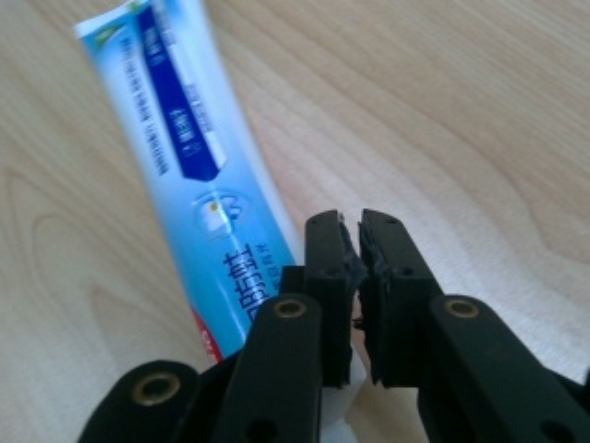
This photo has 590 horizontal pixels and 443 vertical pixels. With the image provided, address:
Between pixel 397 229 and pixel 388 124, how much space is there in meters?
0.07

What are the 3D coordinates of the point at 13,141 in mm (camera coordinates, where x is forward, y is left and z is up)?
(184, 125, 36)

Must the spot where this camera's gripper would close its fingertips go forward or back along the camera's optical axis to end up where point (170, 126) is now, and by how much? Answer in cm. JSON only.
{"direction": "forward", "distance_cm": 2.3}

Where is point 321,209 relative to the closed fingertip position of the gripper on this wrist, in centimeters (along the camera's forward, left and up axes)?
(3.4, 0.5, 1.1)

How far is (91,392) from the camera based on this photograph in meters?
0.14

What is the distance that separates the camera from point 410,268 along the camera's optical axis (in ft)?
0.25

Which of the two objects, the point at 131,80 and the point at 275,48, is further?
the point at 275,48

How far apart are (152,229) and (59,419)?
2.80 inches

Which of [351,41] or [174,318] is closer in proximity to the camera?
[174,318]

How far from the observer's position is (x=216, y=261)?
0.383 feet

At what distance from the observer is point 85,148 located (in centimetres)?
17.5

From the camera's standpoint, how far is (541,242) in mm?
128

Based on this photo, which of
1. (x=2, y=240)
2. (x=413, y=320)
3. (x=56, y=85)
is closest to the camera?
(x=413, y=320)

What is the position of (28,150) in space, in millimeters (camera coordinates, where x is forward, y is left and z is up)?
(180, 116, 31)

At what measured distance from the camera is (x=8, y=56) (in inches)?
7.99

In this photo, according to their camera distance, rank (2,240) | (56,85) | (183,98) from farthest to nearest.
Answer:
(56,85)
(2,240)
(183,98)

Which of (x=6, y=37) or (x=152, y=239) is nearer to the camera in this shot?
(x=152, y=239)

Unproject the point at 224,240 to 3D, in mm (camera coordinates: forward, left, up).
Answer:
(120, 21, -6)

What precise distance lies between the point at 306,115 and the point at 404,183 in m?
0.05

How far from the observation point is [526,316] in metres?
0.12

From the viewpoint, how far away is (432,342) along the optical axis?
0.07 m

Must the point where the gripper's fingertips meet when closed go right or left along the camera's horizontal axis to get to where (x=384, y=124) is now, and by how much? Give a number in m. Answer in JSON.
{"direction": "right", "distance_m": 0.020}

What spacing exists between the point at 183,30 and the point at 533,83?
13.3 cm

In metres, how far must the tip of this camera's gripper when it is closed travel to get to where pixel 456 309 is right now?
0.04

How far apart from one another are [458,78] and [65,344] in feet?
0.58

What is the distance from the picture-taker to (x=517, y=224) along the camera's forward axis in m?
0.13
